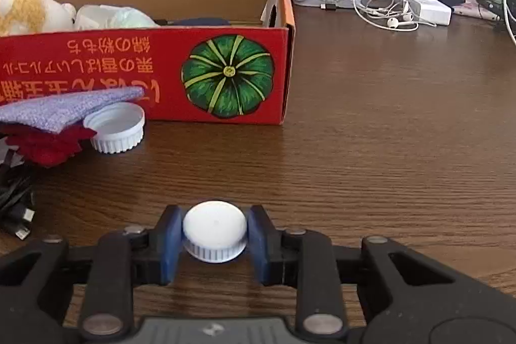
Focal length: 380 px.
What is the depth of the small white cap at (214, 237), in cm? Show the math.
Physical span ≈ 2.2 cm
Edges: (214, 200), (214, 263)
Apparent span = 263 - 200 = 63 px
Depth = focal length × physical span / apparent span = 380 × 2.2 / 63 = 13.3 cm
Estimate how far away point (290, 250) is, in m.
0.098
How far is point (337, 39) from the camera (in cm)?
40.7
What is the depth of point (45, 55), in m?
0.244
